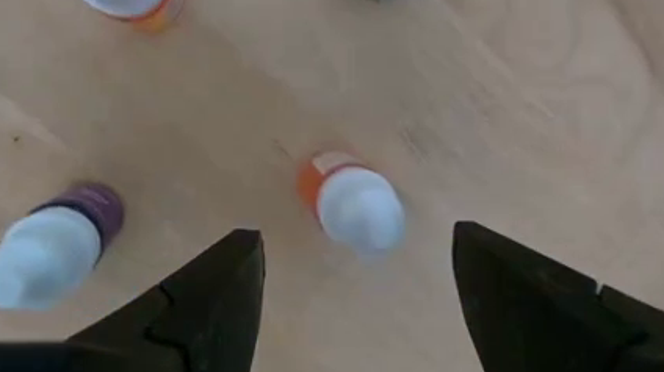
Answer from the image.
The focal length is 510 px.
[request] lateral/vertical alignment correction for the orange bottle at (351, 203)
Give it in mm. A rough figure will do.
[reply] 2 mm to the left / 12 mm up.
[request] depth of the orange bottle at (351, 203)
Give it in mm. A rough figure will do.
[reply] Approx. 100 mm.
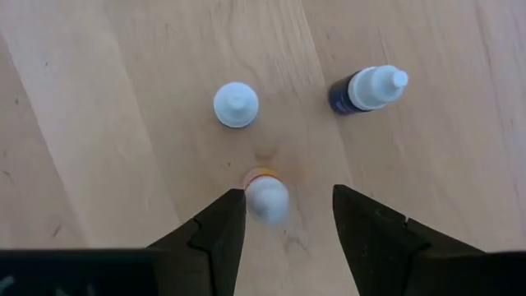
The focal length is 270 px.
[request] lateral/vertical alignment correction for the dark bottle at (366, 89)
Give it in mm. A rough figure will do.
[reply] 29 mm to the right / 42 mm up.
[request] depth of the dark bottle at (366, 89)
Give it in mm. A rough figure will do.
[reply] Approx. 102 mm.
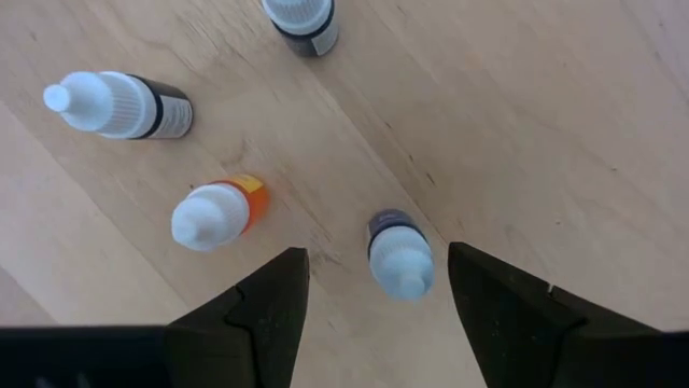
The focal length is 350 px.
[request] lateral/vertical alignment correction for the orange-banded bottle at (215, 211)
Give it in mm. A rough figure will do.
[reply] 43 mm to the left / 22 mm up.
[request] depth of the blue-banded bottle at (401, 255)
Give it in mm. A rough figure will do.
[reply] Approx. 88 mm.
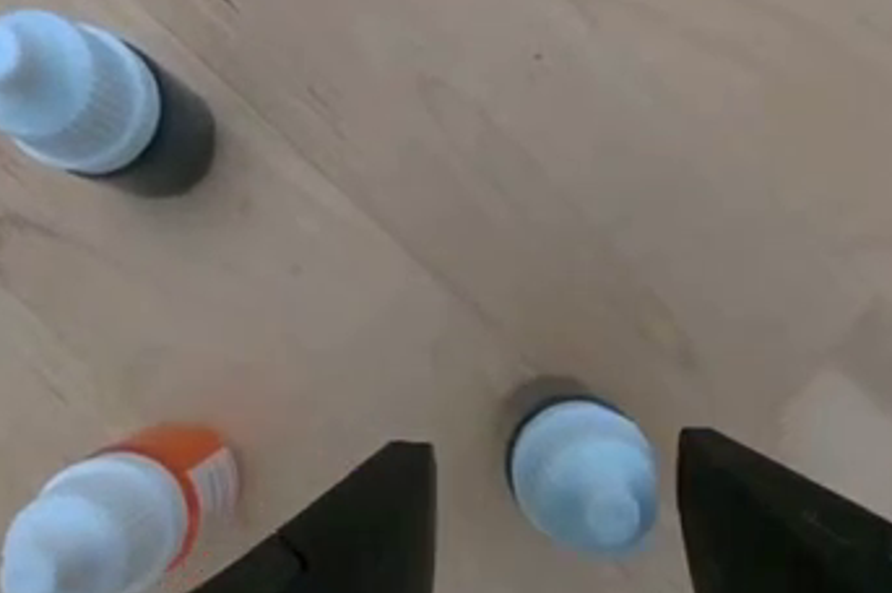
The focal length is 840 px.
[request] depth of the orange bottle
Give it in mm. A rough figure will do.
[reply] Approx. 93 mm.
